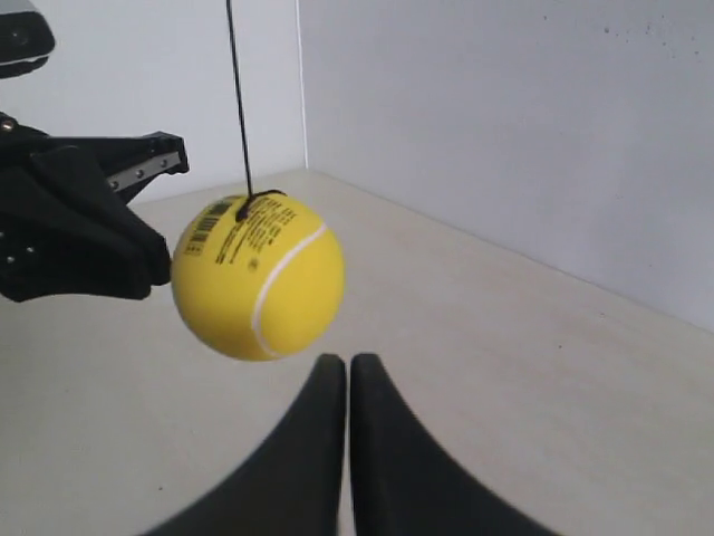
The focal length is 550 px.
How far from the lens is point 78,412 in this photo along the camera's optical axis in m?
0.453

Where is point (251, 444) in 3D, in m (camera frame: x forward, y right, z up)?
(0.415, -0.078, -0.149)

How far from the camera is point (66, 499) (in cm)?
37.2

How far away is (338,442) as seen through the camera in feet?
0.271

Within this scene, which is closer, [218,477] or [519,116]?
[218,477]

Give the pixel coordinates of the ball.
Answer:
(257, 278)

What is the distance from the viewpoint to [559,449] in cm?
40.5

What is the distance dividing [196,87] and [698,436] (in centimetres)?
77.8

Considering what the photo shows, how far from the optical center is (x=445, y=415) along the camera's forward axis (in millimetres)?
440

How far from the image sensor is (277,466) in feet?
0.243

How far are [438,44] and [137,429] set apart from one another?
56.4 cm

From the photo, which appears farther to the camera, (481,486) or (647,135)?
(647,135)

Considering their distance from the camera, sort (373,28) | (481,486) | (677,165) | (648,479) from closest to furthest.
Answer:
(481,486) → (648,479) → (677,165) → (373,28)

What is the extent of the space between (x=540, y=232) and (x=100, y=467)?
523 mm

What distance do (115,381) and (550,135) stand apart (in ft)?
1.686

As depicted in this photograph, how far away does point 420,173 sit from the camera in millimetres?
813

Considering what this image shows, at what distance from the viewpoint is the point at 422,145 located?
0.791 meters

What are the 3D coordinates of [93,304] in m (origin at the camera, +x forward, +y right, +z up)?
(0.618, -0.293, -0.065)
